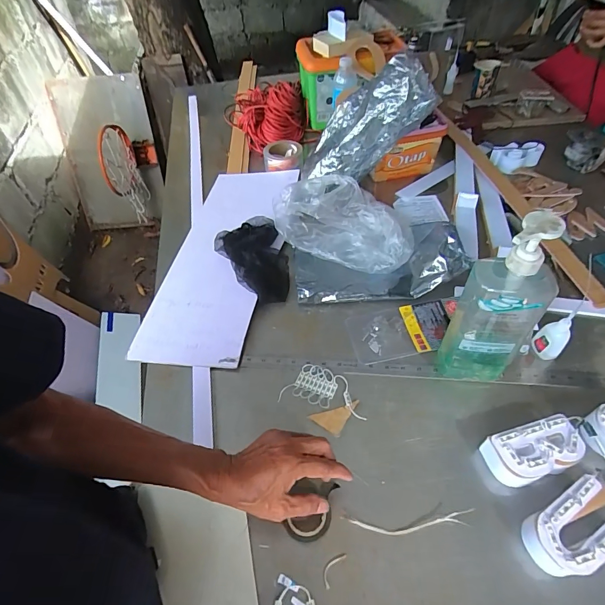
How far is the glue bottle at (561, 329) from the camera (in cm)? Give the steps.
Endpoints: (586, 301), (536, 355)
True size ≈ 11.4 cm
Size in the image = √((586 - 536)² + (355 - 301)²) = 74 px
Focal length ≈ 370 px
Distance = focal length · true size / size in the image = 370 · 11.4 / 74 = 57.0 cm
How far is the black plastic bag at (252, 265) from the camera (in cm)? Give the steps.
Endpoints: (248, 220), (282, 302)
True size ≈ 18.1 cm
Size in the image = √((282 - 248)² + (302 - 220)²) = 89 px
Distance = focal length · true size / size in the image = 370 · 18.1 / 89 = 75.2 cm
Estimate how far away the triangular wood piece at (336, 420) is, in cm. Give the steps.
Endpoints: (309, 418), (358, 402)
True size ≈ 7.7 cm
Size in the image = √((358 - 309)² + (418 - 402)²) = 52 px
Distance = focal length · true size / size in the image = 370 · 7.7 / 52 = 54.8 cm
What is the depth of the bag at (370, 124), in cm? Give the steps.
Endpoints: (301, 177), (422, 67)
True size ≈ 36.1 cm
Size in the image = √((422 - 301)² + (177 - 67)²) = 164 px
Distance = focal length · true size / size in the image = 370 · 36.1 / 164 = 81.4 cm
